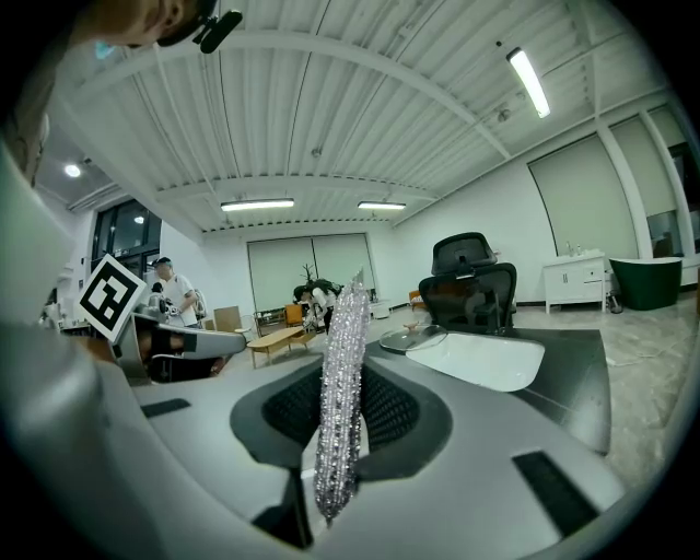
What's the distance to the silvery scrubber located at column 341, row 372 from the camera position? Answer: Its depth is about 0.083 metres.
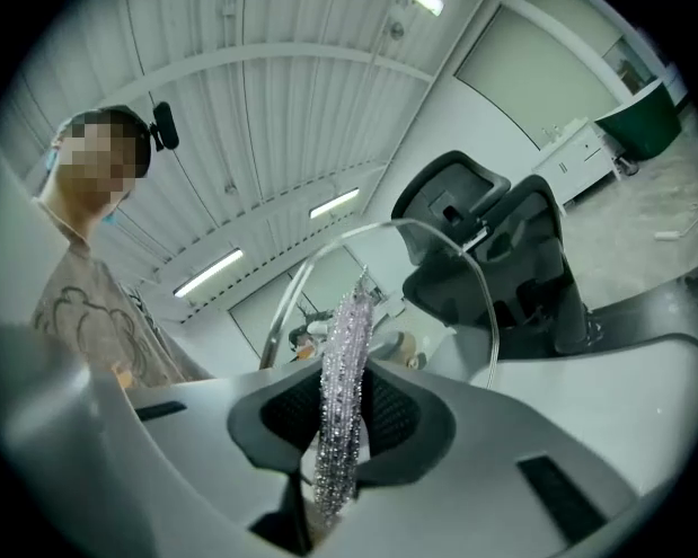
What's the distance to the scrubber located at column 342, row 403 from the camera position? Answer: Its depth is about 0.079 metres.
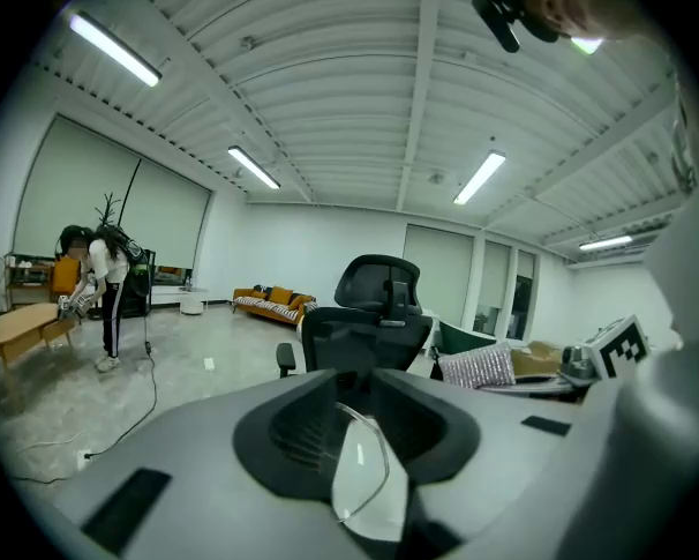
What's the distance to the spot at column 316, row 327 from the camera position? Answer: Its depth is about 0.495 metres.
